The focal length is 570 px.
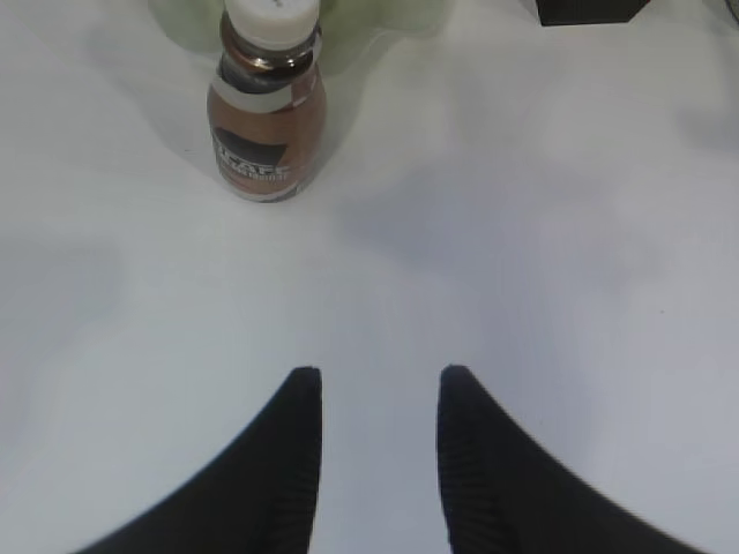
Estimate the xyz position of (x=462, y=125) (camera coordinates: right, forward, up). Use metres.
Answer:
(0.061, 0.380, 0.089)

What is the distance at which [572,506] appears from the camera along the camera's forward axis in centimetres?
7.1

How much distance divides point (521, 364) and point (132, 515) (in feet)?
0.769

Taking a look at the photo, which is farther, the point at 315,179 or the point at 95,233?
the point at 315,179

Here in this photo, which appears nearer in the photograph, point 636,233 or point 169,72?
point 169,72

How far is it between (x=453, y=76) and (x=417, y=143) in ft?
0.186

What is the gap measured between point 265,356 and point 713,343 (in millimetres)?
294

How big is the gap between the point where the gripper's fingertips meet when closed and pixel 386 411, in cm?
22.0

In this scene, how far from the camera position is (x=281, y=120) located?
0.248 metres

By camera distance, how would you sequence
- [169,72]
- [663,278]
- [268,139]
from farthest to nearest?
1. [663,278]
2. [169,72]
3. [268,139]

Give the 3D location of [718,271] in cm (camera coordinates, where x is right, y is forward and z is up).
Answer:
(23.9, 39.4, -1.0)

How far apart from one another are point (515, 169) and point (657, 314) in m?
0.134

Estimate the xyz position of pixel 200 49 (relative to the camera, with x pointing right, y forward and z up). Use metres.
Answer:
(-0.106, 0.356, 0.130)

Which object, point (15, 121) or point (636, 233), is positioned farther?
point (636, 233)

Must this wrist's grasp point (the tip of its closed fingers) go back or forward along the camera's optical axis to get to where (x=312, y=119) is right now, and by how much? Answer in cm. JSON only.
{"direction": "forward", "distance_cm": 14.2}

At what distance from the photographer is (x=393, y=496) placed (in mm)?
323

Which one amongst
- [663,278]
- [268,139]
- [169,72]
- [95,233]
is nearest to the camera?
[268,139]

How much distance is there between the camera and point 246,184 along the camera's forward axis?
30.9 cm

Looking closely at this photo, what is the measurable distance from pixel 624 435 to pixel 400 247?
182 millimetres

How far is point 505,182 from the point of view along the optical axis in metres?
0.377

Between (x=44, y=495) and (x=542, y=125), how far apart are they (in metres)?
0.368

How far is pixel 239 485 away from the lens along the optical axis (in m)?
0.076

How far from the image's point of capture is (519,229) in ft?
1.220

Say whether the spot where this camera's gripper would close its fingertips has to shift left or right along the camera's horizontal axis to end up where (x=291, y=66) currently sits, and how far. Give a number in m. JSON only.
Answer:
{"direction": "left", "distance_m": 0.033}

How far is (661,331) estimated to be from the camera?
37.6 cm

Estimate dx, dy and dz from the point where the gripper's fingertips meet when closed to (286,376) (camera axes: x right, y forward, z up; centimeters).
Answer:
(-5.0, 20.2, -3.6)

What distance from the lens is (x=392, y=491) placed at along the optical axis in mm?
324
